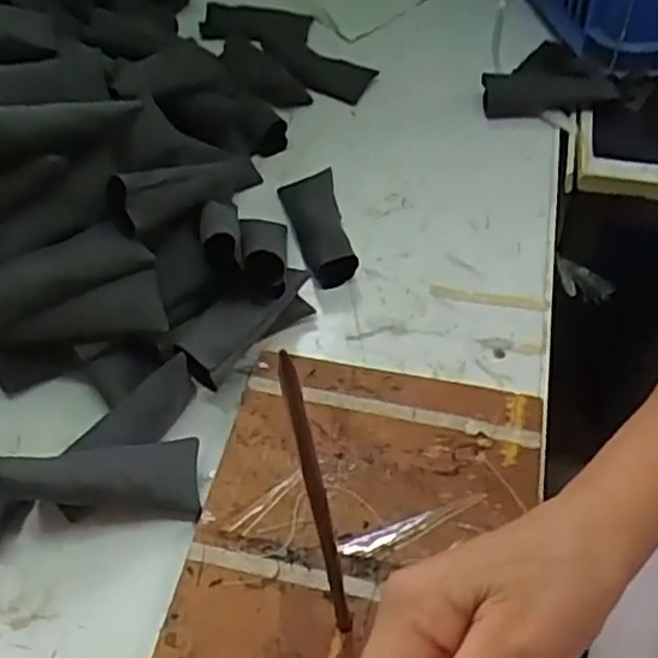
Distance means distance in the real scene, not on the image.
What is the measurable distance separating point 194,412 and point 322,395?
8.1 cm

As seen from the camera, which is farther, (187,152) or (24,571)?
(187,152)

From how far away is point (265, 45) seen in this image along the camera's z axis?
0.638 metres

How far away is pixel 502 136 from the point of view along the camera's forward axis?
1.913ft

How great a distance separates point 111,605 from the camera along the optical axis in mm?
380

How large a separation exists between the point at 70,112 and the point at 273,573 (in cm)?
28.0

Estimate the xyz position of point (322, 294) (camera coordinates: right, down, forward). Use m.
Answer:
(-0.004, -0.024, 0.505)

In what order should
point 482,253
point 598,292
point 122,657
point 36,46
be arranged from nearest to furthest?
point 122,657 < point 36,46 < point 482,253 < point 598,292

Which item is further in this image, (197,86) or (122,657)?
(197,86)

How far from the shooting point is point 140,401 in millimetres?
426

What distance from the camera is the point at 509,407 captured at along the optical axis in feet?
1.410

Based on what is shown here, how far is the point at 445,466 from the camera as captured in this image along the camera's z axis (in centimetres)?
40.8

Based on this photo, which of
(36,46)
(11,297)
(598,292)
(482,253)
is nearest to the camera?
(11,297)

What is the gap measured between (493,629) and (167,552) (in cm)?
22.3

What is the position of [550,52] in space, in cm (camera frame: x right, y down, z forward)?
(19.3, -24.2, 63.5)

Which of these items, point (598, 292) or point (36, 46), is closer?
point (36, 46)

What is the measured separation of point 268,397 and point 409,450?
90mm

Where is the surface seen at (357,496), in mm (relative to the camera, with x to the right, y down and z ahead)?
(16, 92, 400)

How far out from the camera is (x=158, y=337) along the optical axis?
0.442 m

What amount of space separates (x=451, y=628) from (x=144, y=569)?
8.45 inches

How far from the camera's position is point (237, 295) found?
1.484ft

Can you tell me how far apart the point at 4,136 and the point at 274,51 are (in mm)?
300

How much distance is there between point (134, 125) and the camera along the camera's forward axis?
433 mm
